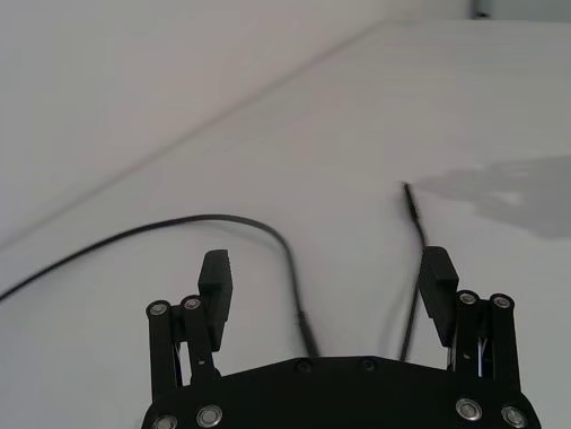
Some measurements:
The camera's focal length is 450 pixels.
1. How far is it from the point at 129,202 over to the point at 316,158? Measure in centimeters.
Roughly 20.7 cm.
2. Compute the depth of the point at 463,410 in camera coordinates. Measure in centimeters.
It's about 10.3 cm away.
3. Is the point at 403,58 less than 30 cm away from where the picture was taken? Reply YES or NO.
NO
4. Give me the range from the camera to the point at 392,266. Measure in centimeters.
Roughly 33.2 cm.
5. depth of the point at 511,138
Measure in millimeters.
Approximately 419 mm.
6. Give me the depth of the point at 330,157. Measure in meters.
Roughly 0.487 m from the viewpoint.
